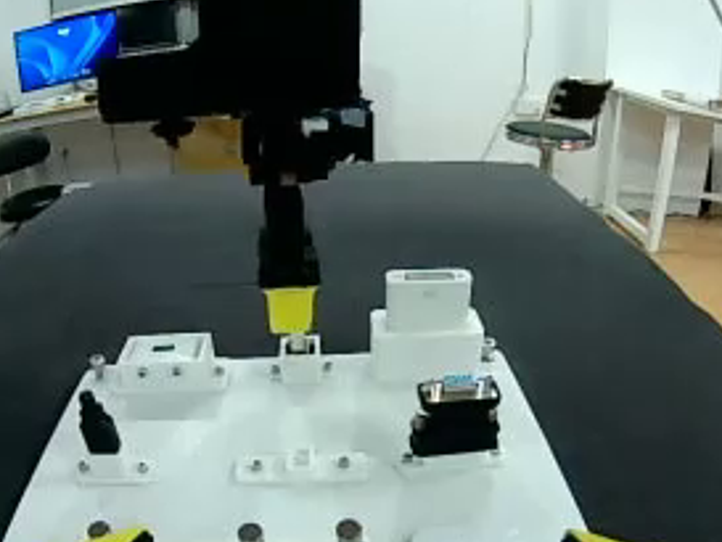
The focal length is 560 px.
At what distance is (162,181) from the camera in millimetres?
769

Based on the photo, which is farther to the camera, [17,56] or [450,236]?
[17,56]

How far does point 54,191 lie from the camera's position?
1.85 metres

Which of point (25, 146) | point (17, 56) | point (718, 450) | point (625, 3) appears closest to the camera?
point (718, 450)

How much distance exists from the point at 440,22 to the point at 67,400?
2868mm

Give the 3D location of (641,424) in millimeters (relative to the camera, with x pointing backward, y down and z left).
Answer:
(-267, 80, -153)

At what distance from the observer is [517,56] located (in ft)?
9.09

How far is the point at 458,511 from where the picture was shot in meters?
0.21

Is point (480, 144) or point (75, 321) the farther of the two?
point (480, 144)

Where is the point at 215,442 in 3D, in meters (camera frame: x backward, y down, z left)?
(-0.255, 0.083, 0.071)

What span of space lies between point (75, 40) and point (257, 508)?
3.04 metres

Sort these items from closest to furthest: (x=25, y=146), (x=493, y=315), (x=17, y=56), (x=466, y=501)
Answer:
(x=466, y=501), (x=493, y=315), (x=25, y=146), (x=17, y=56)

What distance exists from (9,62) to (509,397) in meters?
3.26

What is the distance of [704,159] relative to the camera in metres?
2.73

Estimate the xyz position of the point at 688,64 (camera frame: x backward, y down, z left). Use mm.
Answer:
(-2227, -1038, -1565)

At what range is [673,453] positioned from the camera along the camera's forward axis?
244 mm

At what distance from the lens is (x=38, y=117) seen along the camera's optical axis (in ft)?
7.22

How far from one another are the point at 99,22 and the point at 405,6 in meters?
1.61

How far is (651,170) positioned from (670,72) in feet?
1.92

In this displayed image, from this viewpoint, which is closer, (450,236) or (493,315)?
(493,315)

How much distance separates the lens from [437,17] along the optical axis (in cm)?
271.7

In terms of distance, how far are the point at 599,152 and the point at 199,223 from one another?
2571 millimetres

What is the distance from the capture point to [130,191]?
2.382 ft
